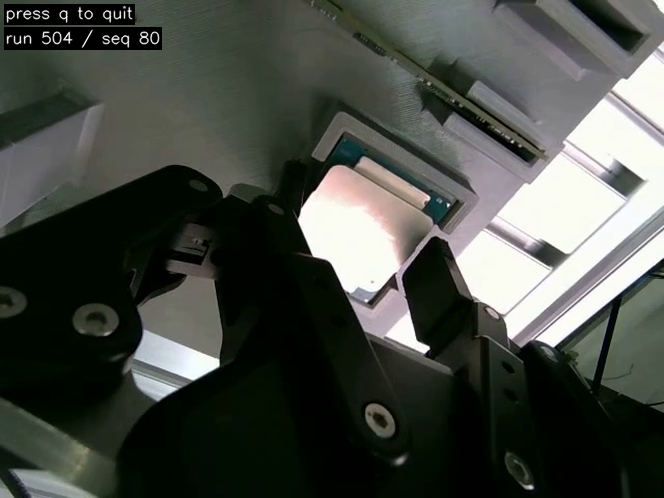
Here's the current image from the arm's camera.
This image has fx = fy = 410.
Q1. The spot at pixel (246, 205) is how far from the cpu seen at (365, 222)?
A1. 4.5cm

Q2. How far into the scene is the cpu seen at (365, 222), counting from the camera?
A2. 14.3cm

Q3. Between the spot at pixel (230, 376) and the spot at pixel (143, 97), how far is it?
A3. 10.6cm

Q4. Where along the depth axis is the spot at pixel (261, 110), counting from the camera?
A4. 13.7cm

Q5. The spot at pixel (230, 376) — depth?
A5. 7.0cm

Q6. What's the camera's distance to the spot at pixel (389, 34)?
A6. 12.5cm

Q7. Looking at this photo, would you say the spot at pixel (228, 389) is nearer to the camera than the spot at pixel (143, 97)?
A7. yes

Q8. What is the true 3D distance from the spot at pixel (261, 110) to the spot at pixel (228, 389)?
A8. 9.9cm

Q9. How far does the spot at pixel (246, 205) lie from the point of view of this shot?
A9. 11.7cm

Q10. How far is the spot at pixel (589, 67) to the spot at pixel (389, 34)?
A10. 6.1cm

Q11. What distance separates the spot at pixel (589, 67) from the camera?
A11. 12.3cm

